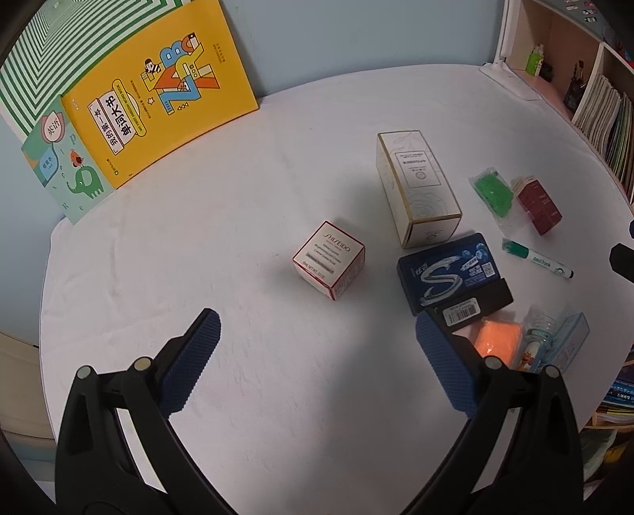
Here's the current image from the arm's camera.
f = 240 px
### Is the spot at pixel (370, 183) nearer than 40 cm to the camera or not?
yes

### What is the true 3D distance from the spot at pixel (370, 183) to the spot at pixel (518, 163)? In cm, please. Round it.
24 cm or so.

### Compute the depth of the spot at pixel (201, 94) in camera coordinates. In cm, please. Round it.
Around 31 cm.

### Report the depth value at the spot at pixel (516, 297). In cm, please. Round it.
Its depth is about 18 cm.

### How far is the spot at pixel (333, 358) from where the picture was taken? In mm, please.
Depth: 193 mm.

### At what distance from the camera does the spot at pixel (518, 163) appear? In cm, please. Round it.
Estimated at 25 cm.

